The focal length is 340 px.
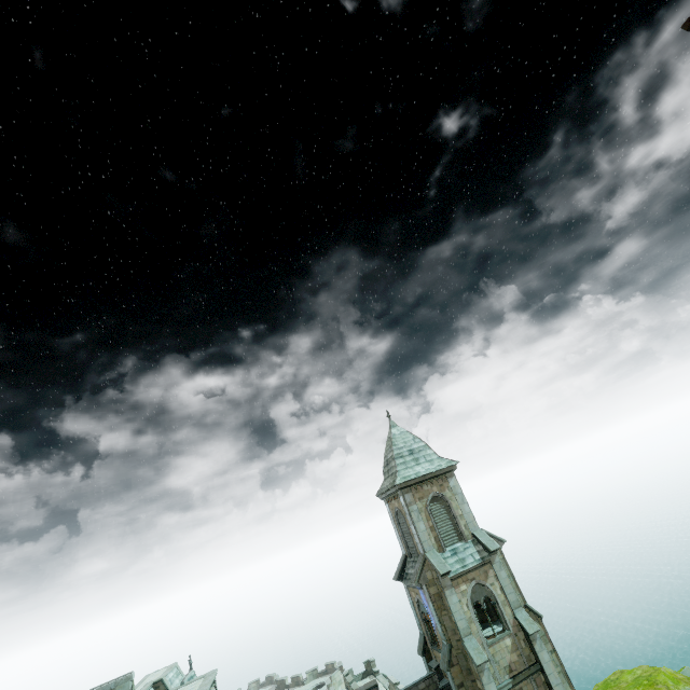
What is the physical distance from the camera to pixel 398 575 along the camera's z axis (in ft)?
89.2

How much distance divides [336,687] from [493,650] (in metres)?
49.8

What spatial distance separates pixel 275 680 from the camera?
64.2 meters

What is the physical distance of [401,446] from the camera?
29.4 meters

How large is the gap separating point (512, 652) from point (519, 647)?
1.86ft

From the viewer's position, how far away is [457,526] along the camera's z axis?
2606cm

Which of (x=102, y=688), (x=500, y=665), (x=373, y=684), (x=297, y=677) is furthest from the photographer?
(x=297, y=677)

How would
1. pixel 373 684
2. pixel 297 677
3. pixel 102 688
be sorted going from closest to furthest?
pixel 102 688, pixel 373 684, pixel 297 677

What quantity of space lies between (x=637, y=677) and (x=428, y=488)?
14828 mm

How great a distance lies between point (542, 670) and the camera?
21.4m

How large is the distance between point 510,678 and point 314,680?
57.7 meters

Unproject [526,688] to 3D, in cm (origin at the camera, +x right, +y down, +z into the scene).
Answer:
(1109, 2096, 2106)

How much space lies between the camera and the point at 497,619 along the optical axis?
1056 inches

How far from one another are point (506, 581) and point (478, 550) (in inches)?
95.8

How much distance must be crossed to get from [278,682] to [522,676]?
207 ft

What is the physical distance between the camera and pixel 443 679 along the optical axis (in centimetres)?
2350

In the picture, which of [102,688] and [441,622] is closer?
[102,688]

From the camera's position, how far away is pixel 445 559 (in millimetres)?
24375

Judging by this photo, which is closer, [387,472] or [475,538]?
[475,538]

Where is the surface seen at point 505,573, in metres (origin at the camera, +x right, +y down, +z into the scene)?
(11.22, 15.98, 24.17)

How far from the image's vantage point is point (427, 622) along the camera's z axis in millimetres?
25453

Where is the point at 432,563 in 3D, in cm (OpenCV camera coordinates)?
(604, 1502, 2373)
